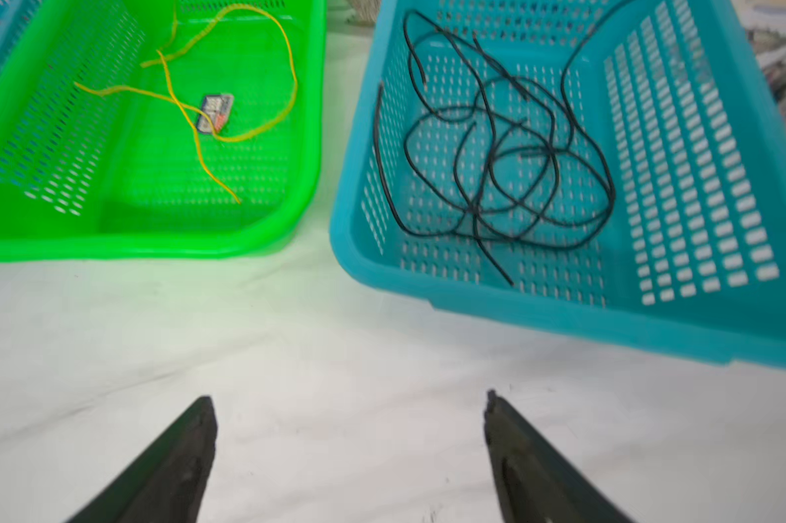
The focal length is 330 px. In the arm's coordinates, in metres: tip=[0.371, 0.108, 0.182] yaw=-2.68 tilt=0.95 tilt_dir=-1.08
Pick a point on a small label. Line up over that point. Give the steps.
Small label: at (216, 105)
Going straight down, the gripper lands at: (359, 422)
Offset right in the image ≈ -0.155 m
Offset up in the image ≈ 0.286 m
Image right, in the arm's axes = (cos(yaw), sin(yaw)) = (cos(-2.68), sin(-2.68)) = (-0.895, -0.445)
Image up, in the arm's axes = (-sin(yaw), cos(yaw)) = (0.445, -0.895)
Move = offset right × image right + offset up × image up = -0.155 × (-0.895, -0.445) + 0.286 × (0.445, -0.895) = (0.266, -0.187) m
Goal = tip + move = (0.371, 0.108) + (0.266, -0.187) = (0.637, -0.079) m
Length of the move = √(0.266² + (-0.187)²) = 0.325 m
Lined up before the move (within 0.02 m)? 0.325 ≥ 0.02, so no
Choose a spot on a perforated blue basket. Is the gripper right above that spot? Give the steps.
Perforated blue basket: at (705, 273)
Going straight down, the gripper lands at: (359, 422)
Offset right in the image ≈ 0.230 m
Offset up in the image ≈ 0.082 m
Image right, in the arm's axes = (cos(yaw), sin(yaw)) = (cos(-2.68), sin(-2.68)) = (-0.895, -0.445)
Image up, in the arm's axes = (-sin(yaw), cos(yaw)) = (0.445, -0.895)
Move = offset right × image right + offset up × image up = 0.230 × (-0.895, -0.445) + 0.082 × (0.445, -0.895) = (-0.169, -0.176) m
Goal = tip + move = (0.371, 0.108) + (-0.169, -0.176) = (0.202, -0.068) m
Length of the move = √((-0.169)² + (-0.176)²) = 0.244 m
Lined up (within 0.02 m)? 0.244 ≥ 0.02, so no
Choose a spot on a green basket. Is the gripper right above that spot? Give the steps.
Green basket: at (74, 176)
Going straight down, the gripper lands at: (359, 422)
Offset right in the image ≈ -0.258 m
Offset up in the image ≈ 0.183 m
Image right, in the arm's axes = (cos(yaw), sin(yaw)) = (cos(-2.68), sin(-2.68)) = (-0.895, -0.445)
Image up, in the arm's axes = (-sin(yaw), cos(yaw)) = (0.445, -0.895)
Move = offset right × image right + offset up × image up = -0.258 × (-0.895, -0.445) + 0.183 × (0.445, -0.895) = (0.312, -0.049) m
Goal = tip + move = (0.371, 0.108) + (0.312, -0.049) = (0.683, 0.059) m
Length of the move = √(0.312² + (-0.049)²) = 0.316 m
Lined up (within 0.02 m)? 0.316 ≥ 0.02, so no
